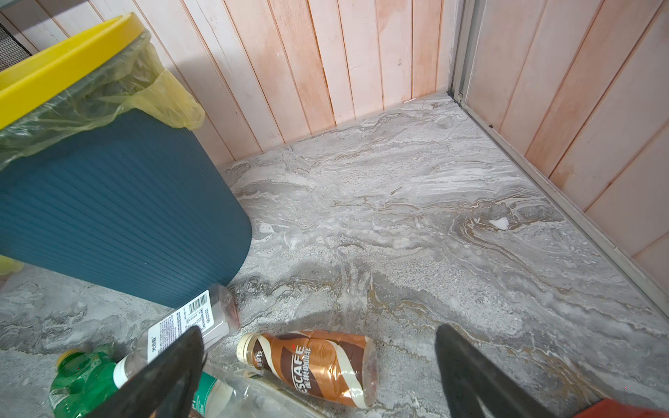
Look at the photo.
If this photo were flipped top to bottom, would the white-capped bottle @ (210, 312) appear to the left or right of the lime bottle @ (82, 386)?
right
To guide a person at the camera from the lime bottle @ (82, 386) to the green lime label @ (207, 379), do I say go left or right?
right
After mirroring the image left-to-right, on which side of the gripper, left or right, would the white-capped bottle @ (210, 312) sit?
right
